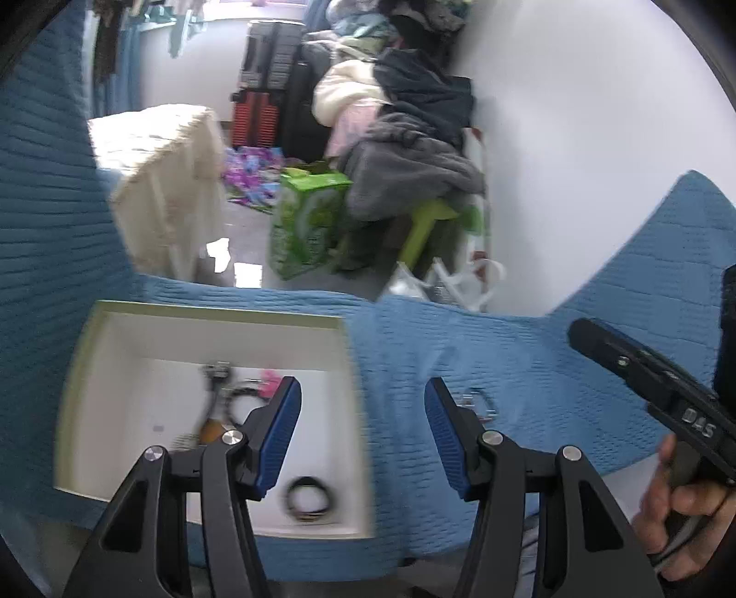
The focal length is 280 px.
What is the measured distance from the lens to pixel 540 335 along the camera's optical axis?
491mm

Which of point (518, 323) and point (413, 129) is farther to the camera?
point (413, 129)

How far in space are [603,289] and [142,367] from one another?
0.71 m

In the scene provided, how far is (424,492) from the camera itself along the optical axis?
25.7 cm

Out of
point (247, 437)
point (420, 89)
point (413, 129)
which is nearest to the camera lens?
point (247, 437)

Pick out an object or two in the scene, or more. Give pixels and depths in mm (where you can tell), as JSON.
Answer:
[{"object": "green carton", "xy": [308, 221], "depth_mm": 786}, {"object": "black hair stick", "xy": [213, 382], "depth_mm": 268}, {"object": "pink clip", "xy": [272, 384]}, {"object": "bracelet", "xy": [481, 405]}, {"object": "cloth-covered table", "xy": [166, 161], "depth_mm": 372}, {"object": "black patterned ring", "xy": [309, 497]}]

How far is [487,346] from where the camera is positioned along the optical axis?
432mm

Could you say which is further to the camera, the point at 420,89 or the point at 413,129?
the point at 420,89

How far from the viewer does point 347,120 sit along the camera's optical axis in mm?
865

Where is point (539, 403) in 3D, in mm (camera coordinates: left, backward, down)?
(-301, -394, 162)

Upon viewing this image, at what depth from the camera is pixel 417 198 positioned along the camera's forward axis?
62.4cm

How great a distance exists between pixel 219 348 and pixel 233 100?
144.5 cm

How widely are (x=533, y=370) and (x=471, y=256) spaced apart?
0.44m

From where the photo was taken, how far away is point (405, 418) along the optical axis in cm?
30.2

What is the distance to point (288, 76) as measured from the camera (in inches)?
39.53

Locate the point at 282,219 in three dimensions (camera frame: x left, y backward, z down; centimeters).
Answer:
(23.0, -77.4, -25.5)

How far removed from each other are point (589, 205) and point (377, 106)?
69.3cm

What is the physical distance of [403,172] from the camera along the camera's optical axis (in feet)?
2.02
